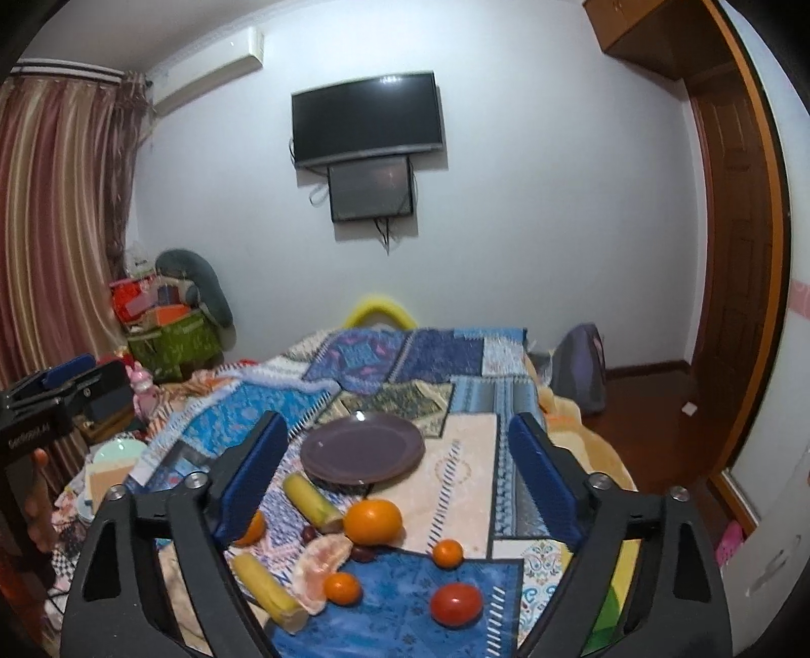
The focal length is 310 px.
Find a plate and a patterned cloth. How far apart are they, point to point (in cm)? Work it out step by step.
Plate: pixel (364, 446), depth ~ 47.6 cm
Patterned cloth: pixel (358, 357), depth ~ 77.9 cm
Gap across the image ~ 12.9 cm
Depth gap = 77.9 - 47.6 = 30.3 cm
Distance = sqrt(gap across the image**2 + depth gap**2) = sqrt(12.9**2 + 30.3**2) = 32.9 cm
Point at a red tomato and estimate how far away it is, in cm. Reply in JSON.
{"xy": [462, 597], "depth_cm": 20.4}
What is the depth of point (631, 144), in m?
1.111
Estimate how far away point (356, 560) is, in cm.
27.7
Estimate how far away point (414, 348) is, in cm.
81.2
